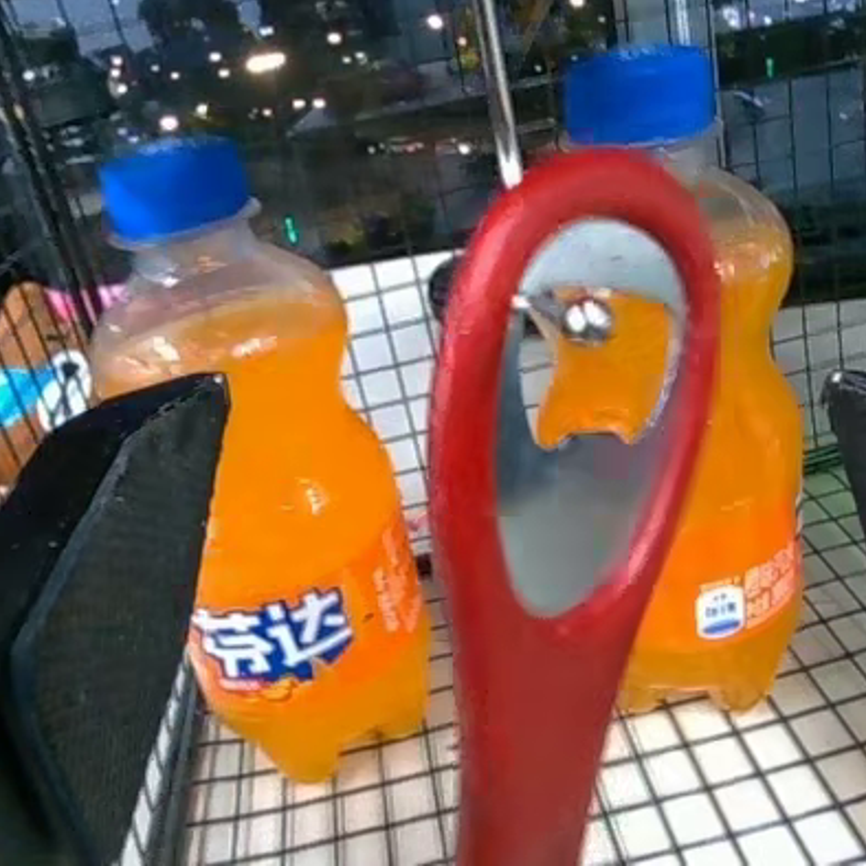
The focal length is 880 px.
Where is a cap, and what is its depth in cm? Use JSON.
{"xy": [651, 95], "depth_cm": 17.1}
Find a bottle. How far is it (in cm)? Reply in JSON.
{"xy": [308, 634], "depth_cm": 21.2}
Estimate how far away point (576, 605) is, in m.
0.089
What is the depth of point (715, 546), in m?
0.209
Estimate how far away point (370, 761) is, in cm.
23.7
